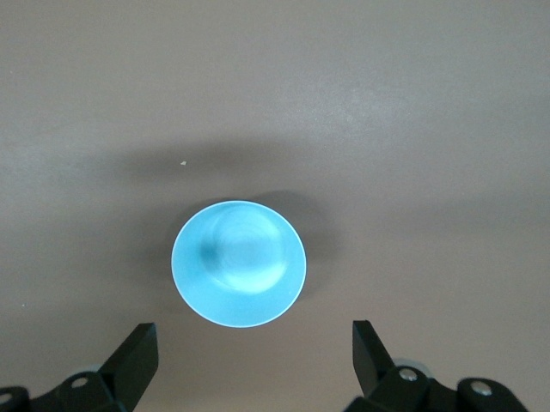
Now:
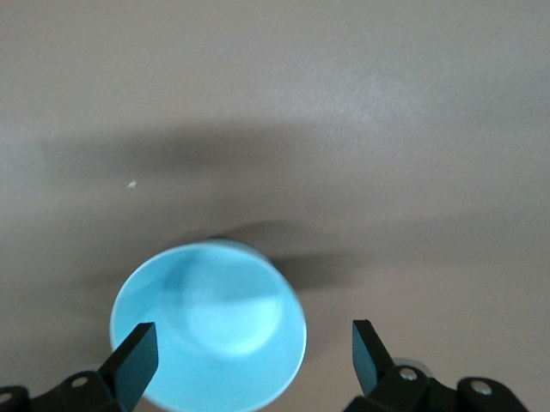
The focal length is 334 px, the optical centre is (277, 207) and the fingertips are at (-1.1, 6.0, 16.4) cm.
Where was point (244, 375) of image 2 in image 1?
[259, 304]
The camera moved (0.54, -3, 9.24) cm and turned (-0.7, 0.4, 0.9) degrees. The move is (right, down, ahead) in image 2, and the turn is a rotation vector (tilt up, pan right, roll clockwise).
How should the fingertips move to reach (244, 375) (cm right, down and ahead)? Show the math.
In image 1: (259, 304)
Lens distortion: small
Without the rotation = (259, 304) rotated by (0.7, -0.4, -0.9) degrees = (258, 300)
Disparity in y = 300 - 375 = -75 px
Pixels from centre = 300 - 207 = 93 px
Depth = (focal length * move down - pixels from centre * move ahead) / disparity = (334 * (-3) - 93 * 9.24) / (-75) = (-1002 - 859.32) / (-75) = -1861.32 / (-75) = 24.8 cm
Right of the camera = (x - centre x) * depth / focal length = (244 - 277) * 24.8 / 334 = -2.5 cm
Down from the camera = (y - centre y) * depth / focal length = (375 - 207) * 24.8 / 334 = 12.5 cm
Offset = (right, down, depth) - fingertips = (-2.5, 12.5, 24.8) - (-1.1, 6.0, 16.4) = (-1.4, 6.5, 8.4) cm
Between the fingers? no
